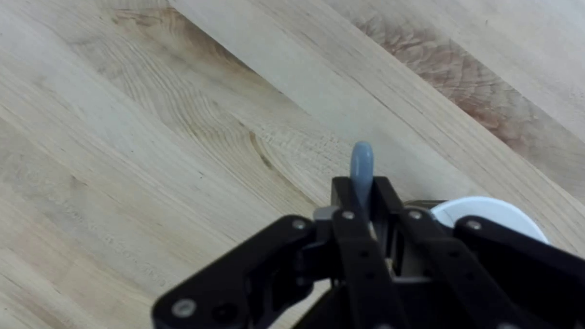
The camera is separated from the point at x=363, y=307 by 75 millimeters.
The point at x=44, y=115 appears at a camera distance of 314 millimeters.
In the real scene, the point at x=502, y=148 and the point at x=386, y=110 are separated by 106 millimeters, point to point.
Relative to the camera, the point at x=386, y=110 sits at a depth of 307 millimeters.
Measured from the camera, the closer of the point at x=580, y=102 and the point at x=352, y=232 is the point at x=352, y=232.
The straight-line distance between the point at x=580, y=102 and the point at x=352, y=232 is 307 millimeters.
